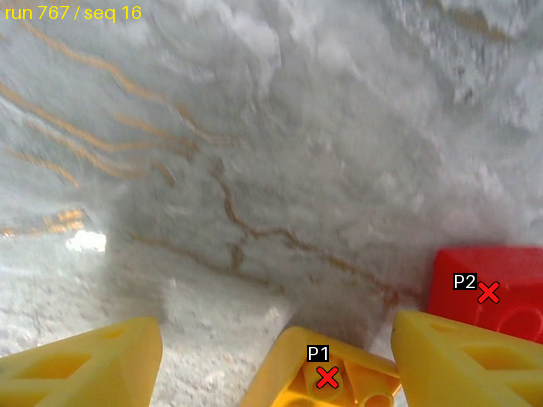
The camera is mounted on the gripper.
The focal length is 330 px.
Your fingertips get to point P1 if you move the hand 1.4 centimetres to the right, 1.3 centimetres down and 0.6 centimetres back.
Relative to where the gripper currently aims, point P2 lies 5.1 centimetres to the right and 1.8 centimetres up.
